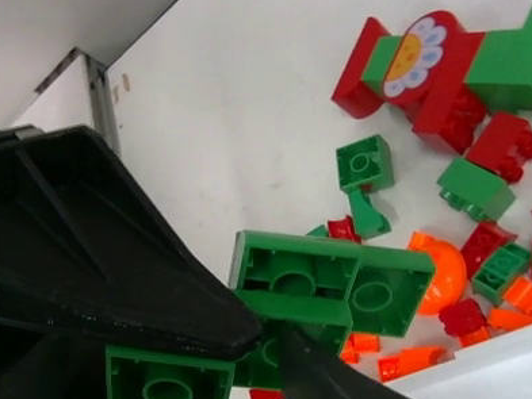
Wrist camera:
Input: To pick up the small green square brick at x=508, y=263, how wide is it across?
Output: Approximately 1.7cm.
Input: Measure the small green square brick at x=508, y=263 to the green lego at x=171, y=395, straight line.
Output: Approximately 23.8cm.
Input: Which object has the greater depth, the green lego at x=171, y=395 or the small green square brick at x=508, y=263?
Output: The small green square brick.
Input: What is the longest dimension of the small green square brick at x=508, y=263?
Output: Approximately 3.6cm.
